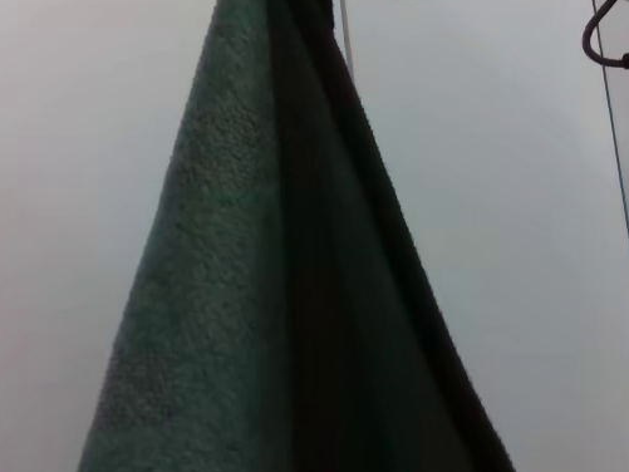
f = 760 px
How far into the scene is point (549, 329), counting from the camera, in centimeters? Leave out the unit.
72

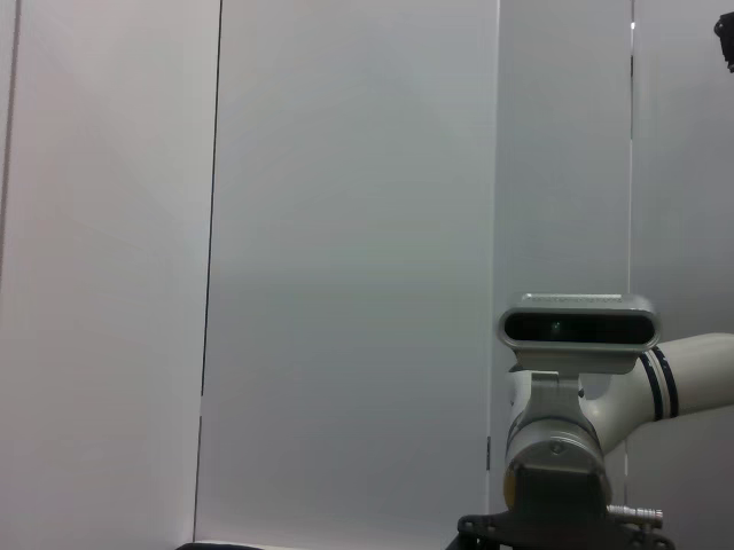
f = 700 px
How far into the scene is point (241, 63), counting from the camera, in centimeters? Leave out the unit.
94

